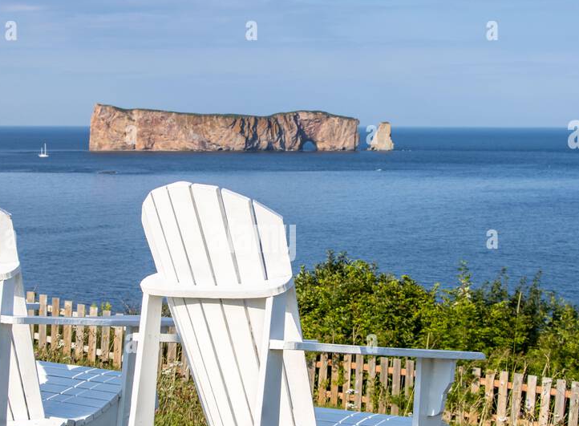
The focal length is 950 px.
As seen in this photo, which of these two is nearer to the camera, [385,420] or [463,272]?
[385,420]

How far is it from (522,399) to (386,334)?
167 cm

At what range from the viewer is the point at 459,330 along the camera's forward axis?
9.86 metres

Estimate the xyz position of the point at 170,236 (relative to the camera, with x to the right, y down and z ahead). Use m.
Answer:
(-0.46, 0.09, 3.65)

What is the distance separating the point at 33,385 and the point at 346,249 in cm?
3968

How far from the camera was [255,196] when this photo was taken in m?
65.7

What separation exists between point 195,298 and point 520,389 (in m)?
5.51

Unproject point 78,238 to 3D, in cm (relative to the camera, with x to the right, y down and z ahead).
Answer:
(-988, 120, 4392)

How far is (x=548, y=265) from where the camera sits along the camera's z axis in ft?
135

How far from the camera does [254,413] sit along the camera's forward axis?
370 cm

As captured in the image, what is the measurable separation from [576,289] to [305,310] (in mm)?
24883

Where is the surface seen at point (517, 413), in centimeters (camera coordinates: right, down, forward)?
(202, 178, 837)

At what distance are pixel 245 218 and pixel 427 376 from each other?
41.1 inches

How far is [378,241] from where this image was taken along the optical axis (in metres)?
46.3

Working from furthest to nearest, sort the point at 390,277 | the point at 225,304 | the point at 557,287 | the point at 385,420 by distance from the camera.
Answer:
1. the point at 557,287
2. the point at 390,277
3. the point at 385,420
4. the point at 225,304

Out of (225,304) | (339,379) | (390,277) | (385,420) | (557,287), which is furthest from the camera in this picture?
(557,287)

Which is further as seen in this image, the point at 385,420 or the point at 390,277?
the point at 390,277

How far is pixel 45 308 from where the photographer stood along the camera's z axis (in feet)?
32.4

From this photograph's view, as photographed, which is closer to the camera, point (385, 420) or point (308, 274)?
point (385, 420)

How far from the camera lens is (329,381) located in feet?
30.8

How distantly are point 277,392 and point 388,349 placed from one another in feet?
1.44

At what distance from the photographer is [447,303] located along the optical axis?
1058 cm

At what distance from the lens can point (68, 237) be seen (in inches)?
1744
